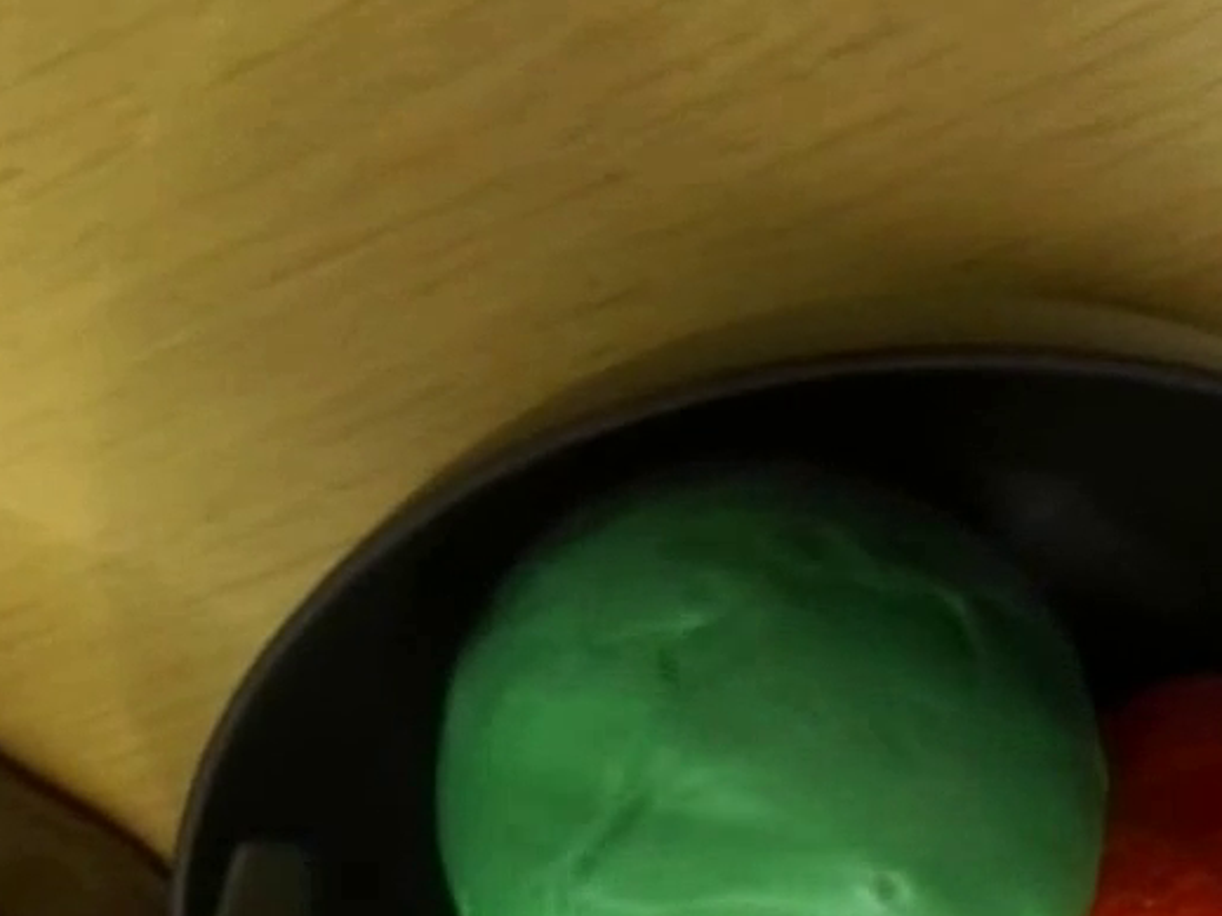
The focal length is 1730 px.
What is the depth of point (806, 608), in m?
0.175
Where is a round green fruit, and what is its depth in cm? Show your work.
Pixel: (773, 818)
Edge pixels: (443, 727), (1094, 890)
Size in pixels = √((1094 - 443)² + (890 - 727)²) = 671 px
Actual size ≈ 7.2 cm
Depth = focal length · actual size / size in pixels = 1730 · 7.2 / 671 = 18.6 cm
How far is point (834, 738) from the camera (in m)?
0.171
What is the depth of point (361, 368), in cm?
23.1
